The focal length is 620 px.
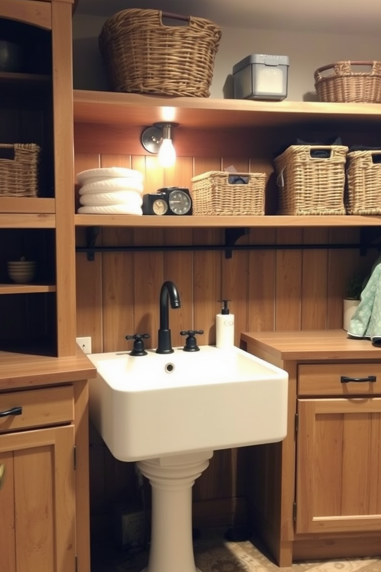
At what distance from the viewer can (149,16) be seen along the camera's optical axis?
82.5 inches

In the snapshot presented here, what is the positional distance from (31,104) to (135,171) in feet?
1.56

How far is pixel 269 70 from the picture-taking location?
91.1 inches

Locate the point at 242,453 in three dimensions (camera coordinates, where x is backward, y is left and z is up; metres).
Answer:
(-2.75, -0.23, -0.74)

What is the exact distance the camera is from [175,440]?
1852 mm

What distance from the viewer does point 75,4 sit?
223 centimetres

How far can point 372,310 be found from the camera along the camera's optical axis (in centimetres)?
248

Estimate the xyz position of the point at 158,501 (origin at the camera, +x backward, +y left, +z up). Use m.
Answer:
(-2.14, 0.11, -0.75)

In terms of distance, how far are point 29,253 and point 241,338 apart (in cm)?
94

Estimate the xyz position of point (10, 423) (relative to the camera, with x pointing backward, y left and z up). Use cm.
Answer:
(-184, 54, -41)

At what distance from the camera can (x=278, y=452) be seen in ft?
7.67

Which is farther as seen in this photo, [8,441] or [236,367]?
[236,367]

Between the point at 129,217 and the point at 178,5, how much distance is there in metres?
0.84

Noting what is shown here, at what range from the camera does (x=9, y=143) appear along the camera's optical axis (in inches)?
90.0

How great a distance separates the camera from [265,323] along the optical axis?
106 inches

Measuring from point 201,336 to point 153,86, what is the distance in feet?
3.31

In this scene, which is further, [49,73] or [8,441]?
[49,73]

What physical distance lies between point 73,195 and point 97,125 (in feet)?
1.53

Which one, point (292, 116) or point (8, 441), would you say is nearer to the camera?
point (8, 441)

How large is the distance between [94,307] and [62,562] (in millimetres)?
950

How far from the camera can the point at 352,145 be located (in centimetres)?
275
